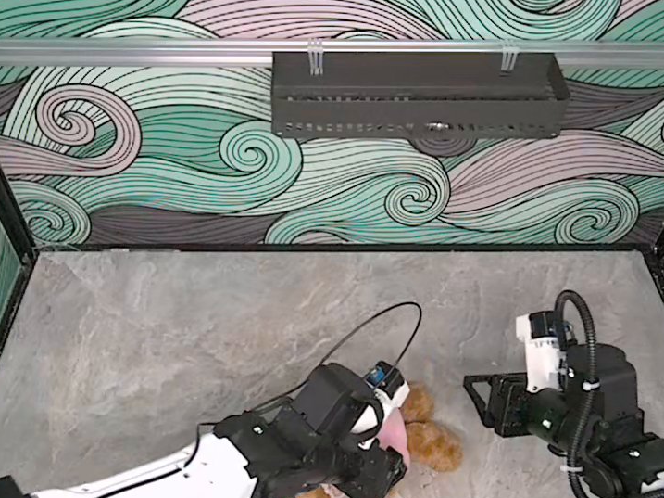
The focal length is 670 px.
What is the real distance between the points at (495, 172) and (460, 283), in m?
0.198
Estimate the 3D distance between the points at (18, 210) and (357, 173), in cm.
60.7
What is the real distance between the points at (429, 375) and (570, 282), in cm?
33.7
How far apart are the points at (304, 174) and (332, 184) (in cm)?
5.1
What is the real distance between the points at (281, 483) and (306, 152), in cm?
67.0
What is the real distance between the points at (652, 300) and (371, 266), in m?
0.490
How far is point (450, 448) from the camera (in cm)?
91.9
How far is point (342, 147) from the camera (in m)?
1.103
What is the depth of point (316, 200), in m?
1.197
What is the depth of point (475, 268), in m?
1.212
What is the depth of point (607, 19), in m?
0.947
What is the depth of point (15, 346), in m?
1.110
